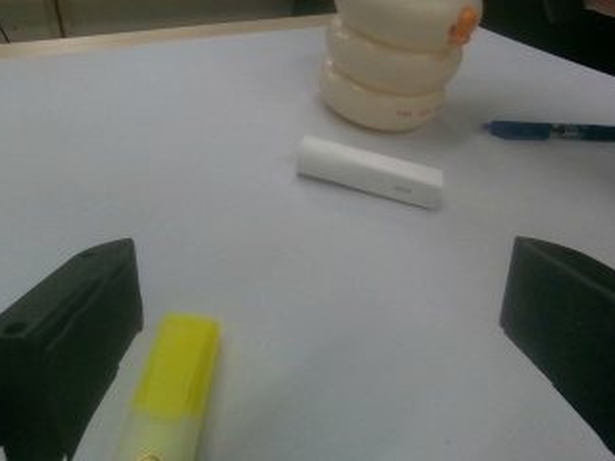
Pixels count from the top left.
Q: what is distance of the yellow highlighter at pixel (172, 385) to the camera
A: 0.140 m
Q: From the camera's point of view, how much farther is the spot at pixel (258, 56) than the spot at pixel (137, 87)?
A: 0.084 m
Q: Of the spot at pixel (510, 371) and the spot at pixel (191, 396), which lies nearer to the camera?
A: The spot at pixel (191, 396)
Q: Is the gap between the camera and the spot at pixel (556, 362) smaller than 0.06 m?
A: No
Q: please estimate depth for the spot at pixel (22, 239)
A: 0.195 m
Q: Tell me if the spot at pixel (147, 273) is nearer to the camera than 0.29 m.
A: Yes
